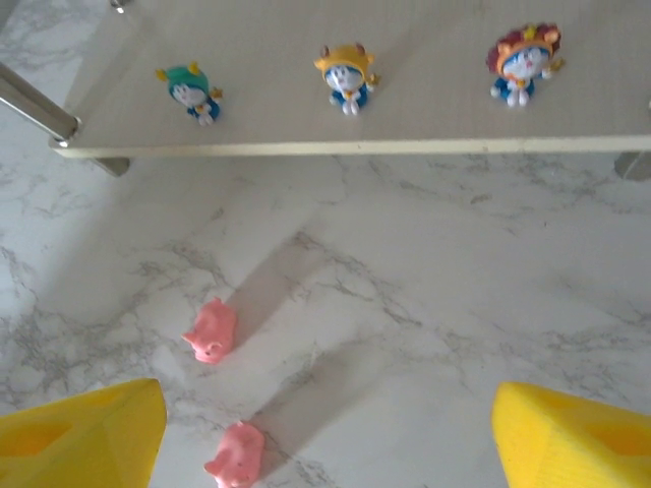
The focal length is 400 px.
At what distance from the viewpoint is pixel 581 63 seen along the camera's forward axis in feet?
0.82

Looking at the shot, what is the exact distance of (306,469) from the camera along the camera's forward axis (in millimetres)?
272

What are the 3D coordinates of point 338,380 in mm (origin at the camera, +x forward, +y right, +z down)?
(287, 9, 96)

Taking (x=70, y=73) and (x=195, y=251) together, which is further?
(x=70, y=73)

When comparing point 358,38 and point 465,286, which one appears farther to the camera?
point 358,38

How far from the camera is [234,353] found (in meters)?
0.32

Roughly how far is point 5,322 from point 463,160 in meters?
0.46

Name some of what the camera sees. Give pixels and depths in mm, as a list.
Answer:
- teal figurine (189, 89): 287 mm

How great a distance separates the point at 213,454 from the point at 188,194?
22.8 cm

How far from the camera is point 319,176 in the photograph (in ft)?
1.15

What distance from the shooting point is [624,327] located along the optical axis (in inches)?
9.86

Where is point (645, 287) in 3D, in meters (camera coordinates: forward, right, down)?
(0.255, 0.206, 0.026)

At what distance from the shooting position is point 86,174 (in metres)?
0.43

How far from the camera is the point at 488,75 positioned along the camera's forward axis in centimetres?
26.4

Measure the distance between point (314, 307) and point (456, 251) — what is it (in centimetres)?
11.4

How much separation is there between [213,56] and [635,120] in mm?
314

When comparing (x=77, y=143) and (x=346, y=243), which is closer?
(x=346, y=243)

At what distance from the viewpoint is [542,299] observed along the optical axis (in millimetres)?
269
